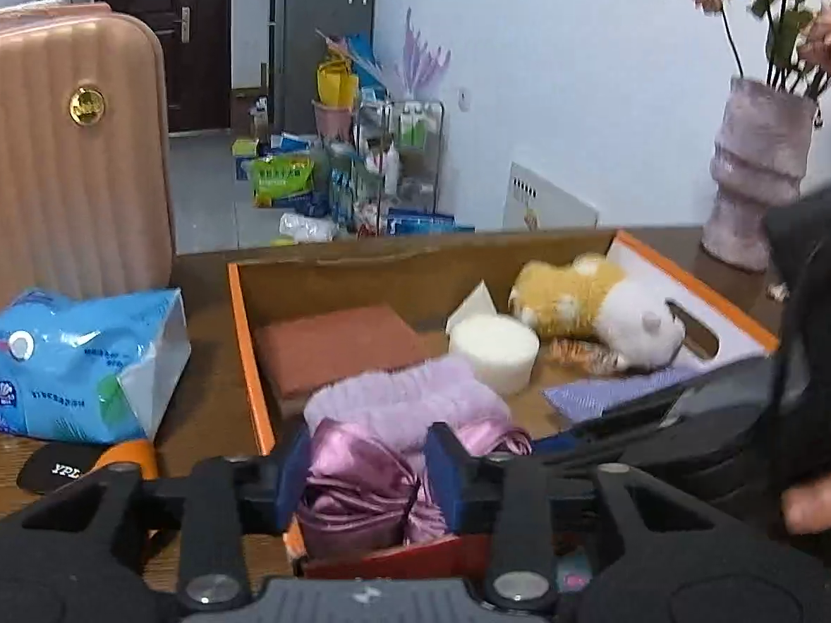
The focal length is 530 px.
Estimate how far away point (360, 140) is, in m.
2.191
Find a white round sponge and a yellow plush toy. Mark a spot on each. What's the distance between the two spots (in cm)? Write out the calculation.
White round sponge: pixel (499, 345), depth: about 33.2 cm
Yellow plush toy: pixel (589, 297), depth: about 36.7 cm
Difference in the image plane: about 8.6 cm
Depth difference = 36.7 - 33.2 = 3.5 cm
Straight-line distance = sqrt(difference in the image plane^2 + depth difference^2) = sqrt(8.6^2 + 3.5^2) = 9.3 cm
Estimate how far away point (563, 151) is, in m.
1.274
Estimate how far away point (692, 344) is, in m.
0.340
